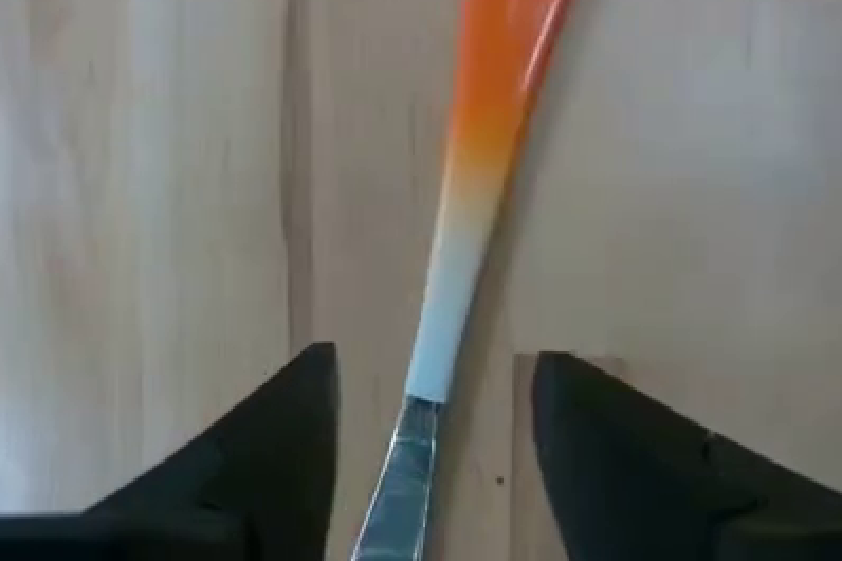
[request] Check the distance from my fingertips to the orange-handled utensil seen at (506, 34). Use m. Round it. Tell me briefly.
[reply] The orange-handled utensil seen at (506, 34) sits 0.07 m from the gripper's fingertips.
